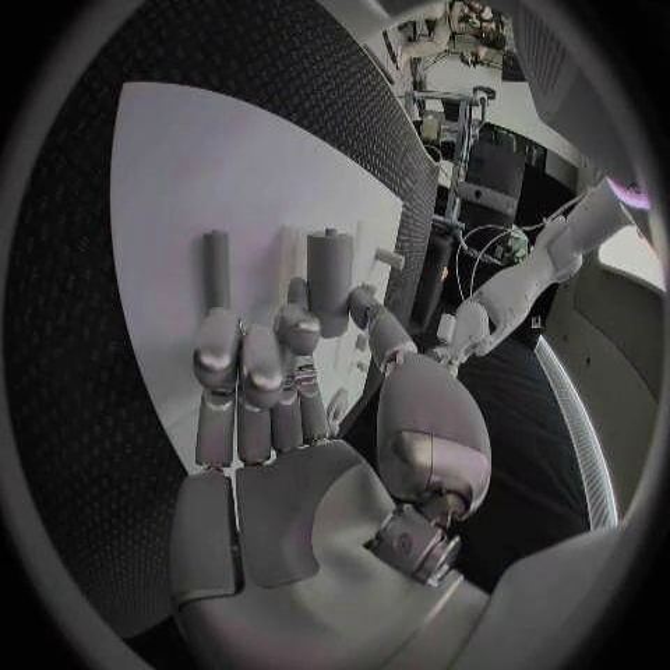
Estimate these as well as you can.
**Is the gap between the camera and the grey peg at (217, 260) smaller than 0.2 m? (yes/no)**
Yes

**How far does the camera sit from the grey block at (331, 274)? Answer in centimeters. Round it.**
13 cm

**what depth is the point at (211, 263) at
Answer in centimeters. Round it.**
9 cm

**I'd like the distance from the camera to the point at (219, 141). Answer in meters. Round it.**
0.07 m

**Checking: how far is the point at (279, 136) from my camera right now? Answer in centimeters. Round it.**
10 cm

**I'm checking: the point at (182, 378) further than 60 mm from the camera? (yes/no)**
Yes

